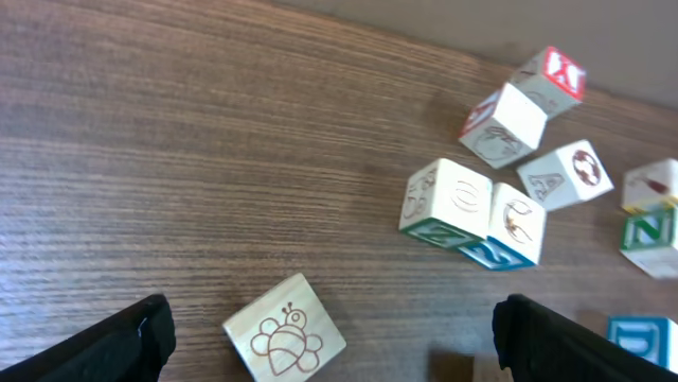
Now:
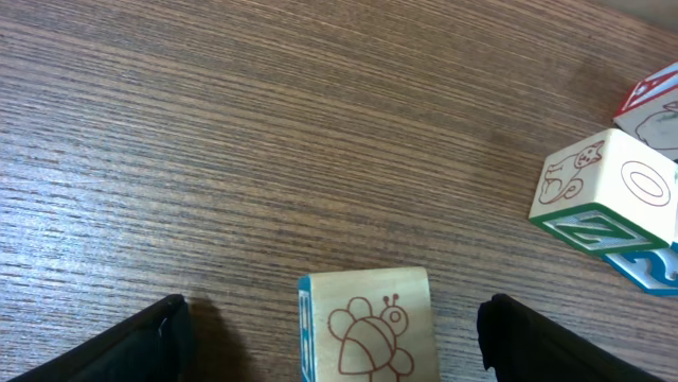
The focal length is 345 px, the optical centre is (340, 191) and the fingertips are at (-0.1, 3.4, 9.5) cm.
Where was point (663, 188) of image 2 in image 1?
[478, 198]
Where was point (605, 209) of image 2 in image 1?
[439, 221]
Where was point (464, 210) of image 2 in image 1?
[347, 232]
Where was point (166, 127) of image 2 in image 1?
[79, 204]
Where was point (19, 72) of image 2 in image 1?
out of view
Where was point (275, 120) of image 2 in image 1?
[179, 183]
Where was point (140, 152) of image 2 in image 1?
[55, 230]
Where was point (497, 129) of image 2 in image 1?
[368, 161]
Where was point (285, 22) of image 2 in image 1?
[178, 94]
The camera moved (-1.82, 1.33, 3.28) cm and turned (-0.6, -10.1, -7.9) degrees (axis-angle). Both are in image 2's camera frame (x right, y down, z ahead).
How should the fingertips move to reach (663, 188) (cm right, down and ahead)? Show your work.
Match in image 1: (478, 198)
Lens distortion: small
Corrected for the turn = (478, 198) rotated by (0.6, 10.1, 7.9) degrees = (552, 220)
Disparity in x = 552 − 663 = -111 px
Pixels from centre = 552 − 340 = 212 px
Depth = (focal length × move right − pixels from centre × move ahead) ÷ disparity = (345 × (-1.82) − 212 × 3.28) ÷ (-111) = (-627.9 − 695.36) ÷ (-111) = -1323.26 ÷ (-111) = 11.9 cm
Right of the camera ≈ 11.3 cm
Down from the camera ≈ -0.1 cm
From the fingertips = (right, down, depth) − fingertips = (11.3, -0.1, 11.9) − (-0.1, 3.4, 9.5) = (11.4, -3.5, 2.4) cm
If I closed now, would that point be between the fingertips? no
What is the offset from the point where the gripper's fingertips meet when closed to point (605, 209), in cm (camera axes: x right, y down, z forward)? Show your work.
Match in image 1: (439, 221)
Lens distortion: small
Corrected for the turn = (439, 221) rotated by (0.6, 10.1, 7.9) degrees = (503, 238)
Disparity in x = 503 − 605 = -102 px
Pixels from centre = 503 − 340 = 163 px
Depth = (focal length × move right − pixels from centre × move ahead) ÷ disparity = (345 × (-1.82) − 163 × 3.28) ÷ (-102) = (-627.9 − 534.64) ÷ (-102) = -1162.54 ÷ (-102) = 11.4 cm
Right of the camera = (x − centre x) × depth ÷ focal length = (605 − 340) × 11.4 ÷ 345 = 8.8 cm
Down from the camera = (y − centre y) × depth ÷ focal length = (209 − 191) × 11.4 ÷ 345 = 0.6 cm
From the fingertips = (right, down, depth) − fingertips = (8.8, 0.6, 11.4) − (-0.1, 3.4, 9.5) = (8.9, -2.8, 1.9) cm
If I closed now, would that point be between the fingertips? no
